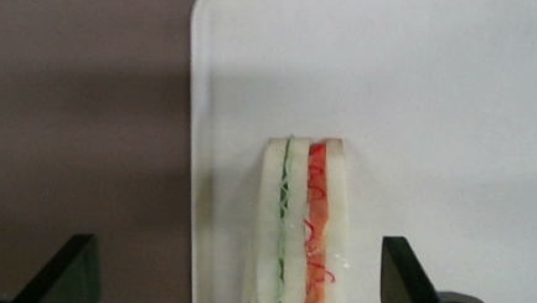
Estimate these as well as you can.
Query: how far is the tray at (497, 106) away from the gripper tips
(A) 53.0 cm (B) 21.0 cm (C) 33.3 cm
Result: (B) 21.0 cm
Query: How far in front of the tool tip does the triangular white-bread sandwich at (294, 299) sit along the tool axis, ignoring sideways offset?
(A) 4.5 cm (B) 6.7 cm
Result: (B) 6.7 cm
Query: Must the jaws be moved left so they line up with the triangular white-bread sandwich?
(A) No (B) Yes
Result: (A) No
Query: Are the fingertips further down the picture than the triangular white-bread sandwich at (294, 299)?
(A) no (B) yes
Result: (A) no
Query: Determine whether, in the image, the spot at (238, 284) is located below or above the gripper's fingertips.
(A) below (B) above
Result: (A) below
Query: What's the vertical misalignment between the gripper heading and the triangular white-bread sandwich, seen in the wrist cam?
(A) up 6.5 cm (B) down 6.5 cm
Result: (B) down 6.5 cm
